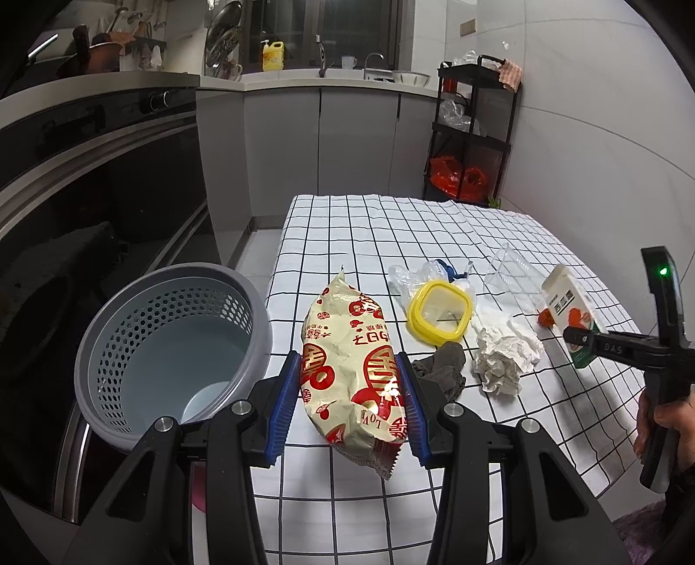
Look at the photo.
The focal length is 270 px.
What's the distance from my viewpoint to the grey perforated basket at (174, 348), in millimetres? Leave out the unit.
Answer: 373
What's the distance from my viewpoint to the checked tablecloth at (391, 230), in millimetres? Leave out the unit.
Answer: 482
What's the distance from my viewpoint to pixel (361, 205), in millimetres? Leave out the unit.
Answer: 563
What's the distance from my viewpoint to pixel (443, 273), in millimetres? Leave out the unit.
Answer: 317
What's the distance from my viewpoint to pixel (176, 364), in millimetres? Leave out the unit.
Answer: 384
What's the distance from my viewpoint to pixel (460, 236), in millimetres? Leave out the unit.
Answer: 485
